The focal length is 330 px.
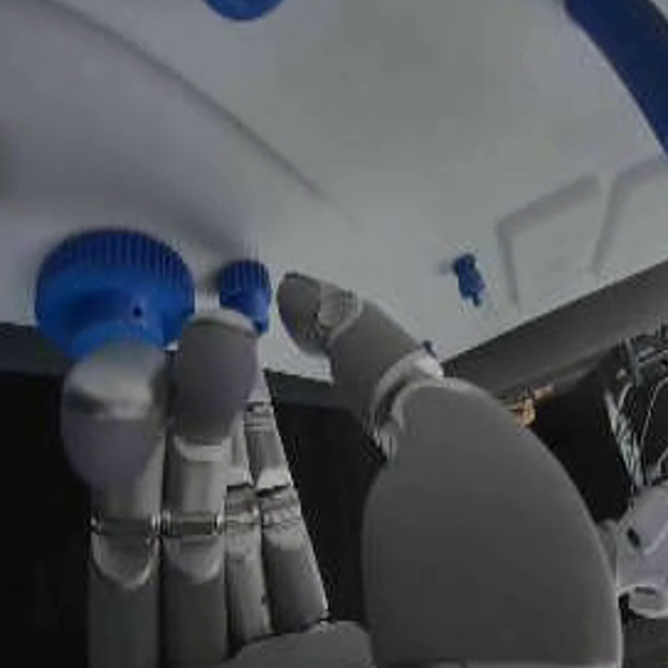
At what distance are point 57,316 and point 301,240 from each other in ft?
0.31

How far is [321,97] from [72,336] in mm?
99

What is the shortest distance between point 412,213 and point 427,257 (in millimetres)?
35

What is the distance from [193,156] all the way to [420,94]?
63 mm

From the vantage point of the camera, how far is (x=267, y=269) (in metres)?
0.14

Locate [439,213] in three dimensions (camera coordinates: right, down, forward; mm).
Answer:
(44, -42, 137)

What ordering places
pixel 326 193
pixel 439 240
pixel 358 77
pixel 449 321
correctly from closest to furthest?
pixel 358 77 → pixel 326 193 → pixel 439 240 → pixel 449 321

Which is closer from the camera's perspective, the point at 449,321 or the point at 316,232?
the point at 316,232

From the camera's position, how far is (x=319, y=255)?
14.3cm

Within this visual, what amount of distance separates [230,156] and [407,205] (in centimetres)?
6.8

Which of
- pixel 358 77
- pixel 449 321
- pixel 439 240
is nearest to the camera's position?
pixel 358 77

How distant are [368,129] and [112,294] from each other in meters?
0.09

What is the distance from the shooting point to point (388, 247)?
151 millimetres

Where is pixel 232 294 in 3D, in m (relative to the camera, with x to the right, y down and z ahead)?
(-0.038, -0.013, 0.124)

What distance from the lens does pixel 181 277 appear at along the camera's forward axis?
113mm

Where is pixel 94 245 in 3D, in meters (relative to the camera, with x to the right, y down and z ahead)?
(-0.075, -0.027, 0.091)

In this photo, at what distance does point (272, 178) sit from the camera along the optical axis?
104 millimetres

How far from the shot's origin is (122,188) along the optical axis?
8.6 cm

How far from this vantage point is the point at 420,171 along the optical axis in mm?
113

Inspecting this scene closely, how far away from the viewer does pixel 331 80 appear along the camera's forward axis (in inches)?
3.08

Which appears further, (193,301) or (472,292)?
(472,292)

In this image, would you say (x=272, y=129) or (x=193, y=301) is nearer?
(x=272, y=129)

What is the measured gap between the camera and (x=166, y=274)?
10.6 centimetres
